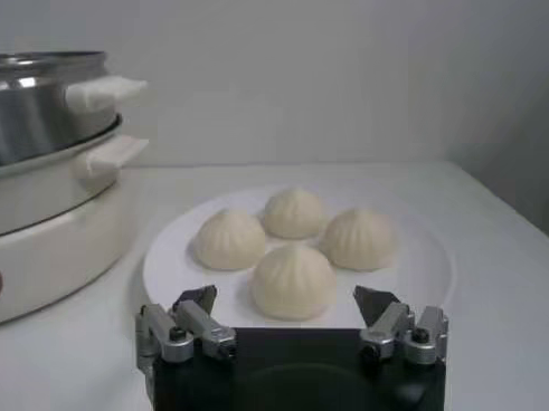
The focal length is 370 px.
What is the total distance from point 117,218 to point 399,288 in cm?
30.6

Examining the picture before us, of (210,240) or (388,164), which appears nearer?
(210,240)

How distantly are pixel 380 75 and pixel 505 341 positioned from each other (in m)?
0.472

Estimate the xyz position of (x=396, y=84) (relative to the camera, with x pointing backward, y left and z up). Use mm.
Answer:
(-639, -212, 211)

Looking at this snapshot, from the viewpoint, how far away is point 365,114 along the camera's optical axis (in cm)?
66.2

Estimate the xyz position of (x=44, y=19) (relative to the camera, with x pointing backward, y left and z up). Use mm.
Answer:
(-606, 387, 313)

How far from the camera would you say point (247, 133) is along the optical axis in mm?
680

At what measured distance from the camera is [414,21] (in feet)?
1.958

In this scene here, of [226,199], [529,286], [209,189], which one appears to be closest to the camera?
[529,286]

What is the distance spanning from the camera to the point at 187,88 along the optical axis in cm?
64.7

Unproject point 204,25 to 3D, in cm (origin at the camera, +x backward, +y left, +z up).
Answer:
(-60.4, 11.7, 29.9)

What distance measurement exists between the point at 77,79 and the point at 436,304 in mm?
372

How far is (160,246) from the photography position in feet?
1.308

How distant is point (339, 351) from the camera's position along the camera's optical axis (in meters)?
0.151

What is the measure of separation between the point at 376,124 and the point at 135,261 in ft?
1.560

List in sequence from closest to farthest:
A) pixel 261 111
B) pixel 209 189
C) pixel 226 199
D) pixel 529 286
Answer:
pixel 529 286 < pixel 226 199 < pixel 209 189 < pixel 261 111

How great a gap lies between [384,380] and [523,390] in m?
0.199

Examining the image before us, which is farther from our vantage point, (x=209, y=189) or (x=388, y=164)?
(x=388, y=164)

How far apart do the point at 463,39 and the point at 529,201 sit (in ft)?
1.154

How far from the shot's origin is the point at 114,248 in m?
0.401

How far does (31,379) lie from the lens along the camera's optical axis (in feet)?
0.933

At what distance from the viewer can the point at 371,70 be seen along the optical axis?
63.0 centimetres

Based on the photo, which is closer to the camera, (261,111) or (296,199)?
(296,199)
